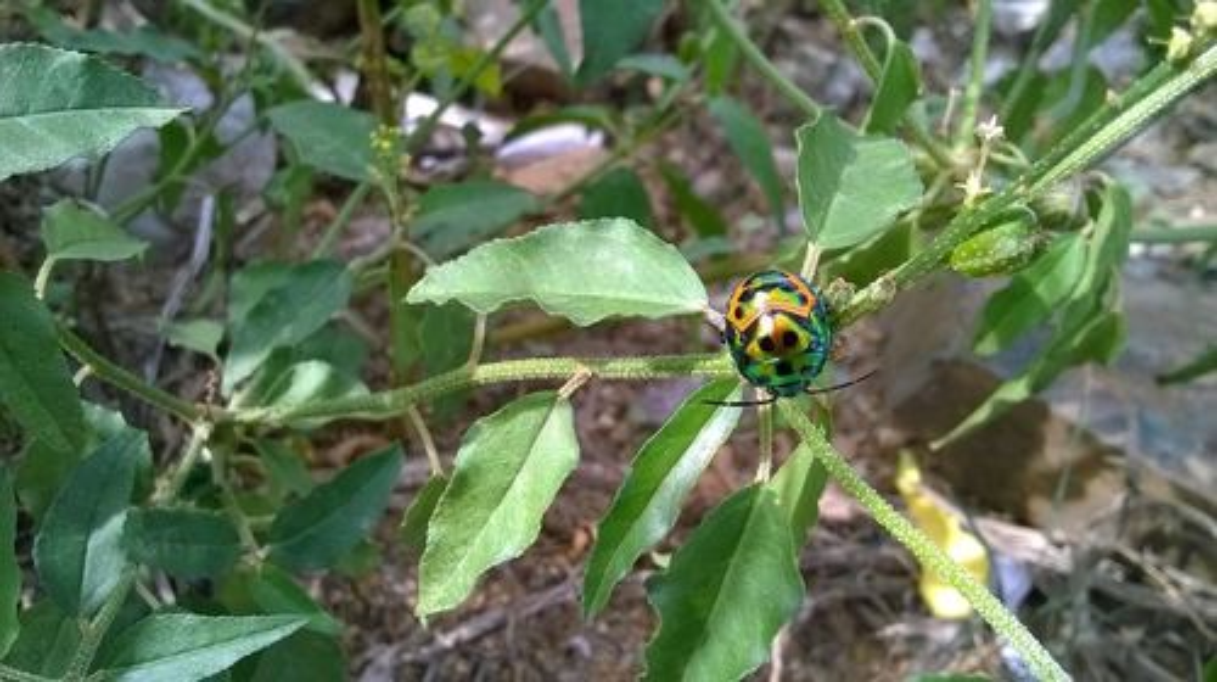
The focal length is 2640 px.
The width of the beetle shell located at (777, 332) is 10 millimetres.
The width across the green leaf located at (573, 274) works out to 10 millimetres.
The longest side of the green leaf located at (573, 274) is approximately 28 millimetres.
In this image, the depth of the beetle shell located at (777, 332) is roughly 246 millimetres.
